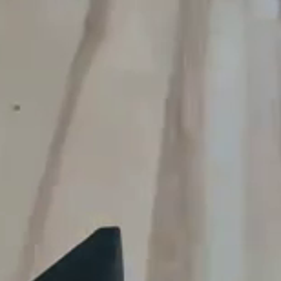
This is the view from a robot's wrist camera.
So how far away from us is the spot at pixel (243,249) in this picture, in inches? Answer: 10 in or so.
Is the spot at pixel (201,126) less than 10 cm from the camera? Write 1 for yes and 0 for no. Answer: 0
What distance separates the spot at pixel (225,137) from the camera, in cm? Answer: About 29 cm.
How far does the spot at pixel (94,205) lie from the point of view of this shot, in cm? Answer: Around 22 cm.
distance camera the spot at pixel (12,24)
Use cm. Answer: Its depth is about 25 cm.
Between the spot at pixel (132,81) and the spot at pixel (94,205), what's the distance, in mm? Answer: Just about 74 mm.
